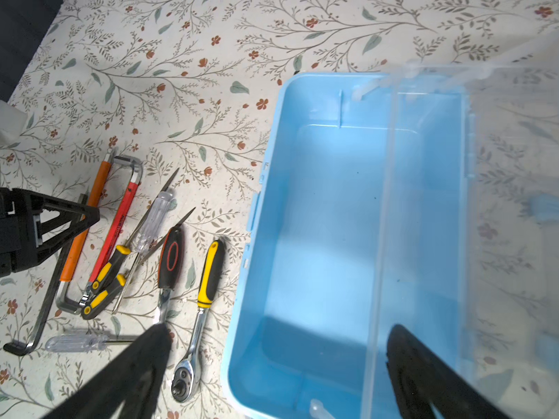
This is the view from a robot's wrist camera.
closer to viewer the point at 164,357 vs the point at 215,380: the point at 164,357
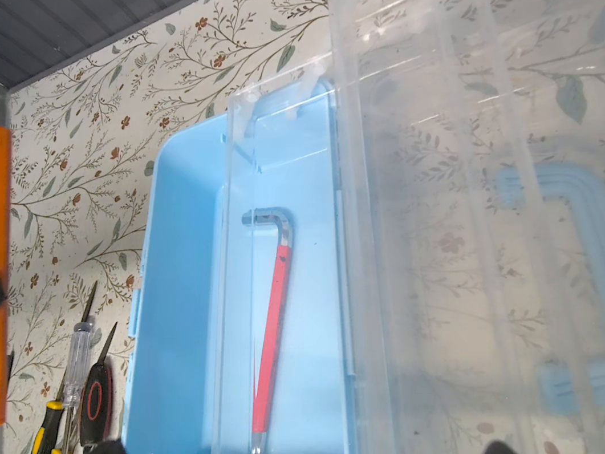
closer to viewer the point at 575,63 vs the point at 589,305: the point at 589,305
